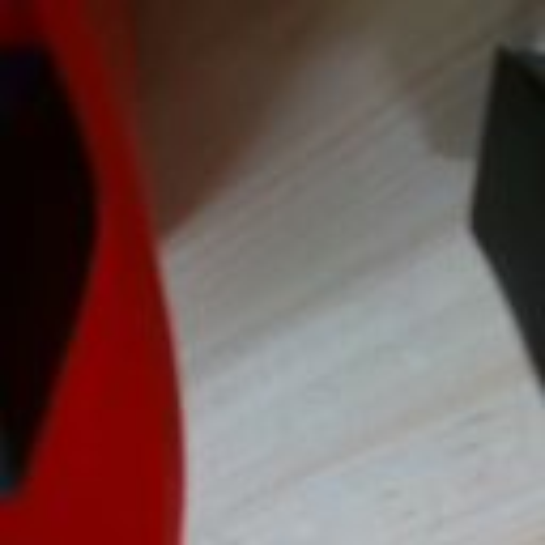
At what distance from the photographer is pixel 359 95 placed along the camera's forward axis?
0.238 feet

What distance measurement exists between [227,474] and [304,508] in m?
0.019

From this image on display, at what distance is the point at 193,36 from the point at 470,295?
0.057m

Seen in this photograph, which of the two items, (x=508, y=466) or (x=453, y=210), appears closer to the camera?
(x=453, y=210)

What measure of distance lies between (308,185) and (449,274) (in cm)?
2.8

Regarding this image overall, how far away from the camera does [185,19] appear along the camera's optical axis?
67 millimetres

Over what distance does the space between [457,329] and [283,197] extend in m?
0.039

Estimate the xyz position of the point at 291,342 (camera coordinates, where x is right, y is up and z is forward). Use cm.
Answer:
(0.3, -1.0, 9.4)

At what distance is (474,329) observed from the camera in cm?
9.6

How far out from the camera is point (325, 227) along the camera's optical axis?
0.271 feet

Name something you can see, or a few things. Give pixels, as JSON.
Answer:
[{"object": "dish", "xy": [117, 321]}]

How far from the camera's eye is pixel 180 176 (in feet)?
0.254

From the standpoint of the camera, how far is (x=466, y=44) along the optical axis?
7.0cm

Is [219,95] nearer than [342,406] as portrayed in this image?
Yes

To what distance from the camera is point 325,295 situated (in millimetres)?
90

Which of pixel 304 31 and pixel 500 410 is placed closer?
pixel 304 31

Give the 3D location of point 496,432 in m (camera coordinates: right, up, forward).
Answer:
(0.046, -0.025, 0.109)

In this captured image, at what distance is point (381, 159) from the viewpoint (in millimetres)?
77
